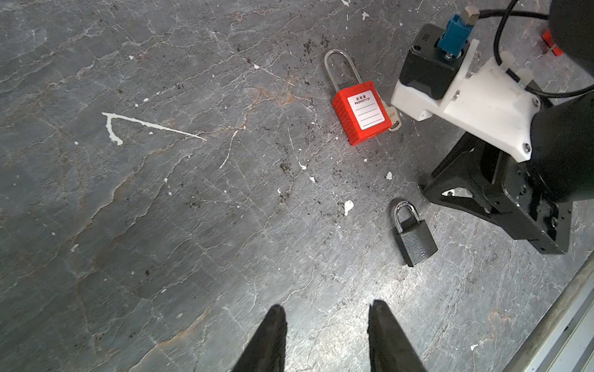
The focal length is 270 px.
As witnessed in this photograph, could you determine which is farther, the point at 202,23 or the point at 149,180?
the point at 202,23

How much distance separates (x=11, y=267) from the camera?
0.597ft

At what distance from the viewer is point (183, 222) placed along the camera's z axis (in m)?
0.20

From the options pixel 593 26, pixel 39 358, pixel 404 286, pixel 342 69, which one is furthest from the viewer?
pixel 342 69

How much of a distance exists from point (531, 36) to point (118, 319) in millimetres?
551

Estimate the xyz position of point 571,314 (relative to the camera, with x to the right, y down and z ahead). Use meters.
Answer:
(0.295, 0.129, 0.263)

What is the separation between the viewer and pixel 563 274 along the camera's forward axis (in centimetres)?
27.1

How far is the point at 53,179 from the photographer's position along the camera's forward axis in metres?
0.19

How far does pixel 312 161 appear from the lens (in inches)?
9.18

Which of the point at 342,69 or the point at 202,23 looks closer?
the point at 202,23

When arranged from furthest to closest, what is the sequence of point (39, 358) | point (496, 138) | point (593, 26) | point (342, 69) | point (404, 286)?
1. point (342, 69)
2. point (404, 286)
3. point (39, 358)
4. point (496, 138)
5. point (593, 26)

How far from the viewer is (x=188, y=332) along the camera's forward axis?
0.633 ft

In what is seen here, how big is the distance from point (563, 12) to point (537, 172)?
0.10 metres

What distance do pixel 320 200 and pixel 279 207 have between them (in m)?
0.03

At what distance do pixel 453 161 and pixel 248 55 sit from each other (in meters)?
0.19

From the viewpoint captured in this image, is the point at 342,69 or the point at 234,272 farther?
the point at 342,69

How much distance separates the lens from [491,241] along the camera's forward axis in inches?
10.19

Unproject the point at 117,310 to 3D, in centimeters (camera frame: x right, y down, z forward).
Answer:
(-11.1, 7.2, 18.8)

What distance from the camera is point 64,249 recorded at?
0.618 feet

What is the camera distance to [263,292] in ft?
0.68

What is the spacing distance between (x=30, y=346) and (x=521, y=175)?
0.998ft

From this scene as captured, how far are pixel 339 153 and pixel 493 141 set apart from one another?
121mm

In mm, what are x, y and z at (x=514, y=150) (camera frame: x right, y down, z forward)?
(134, -20, 149)
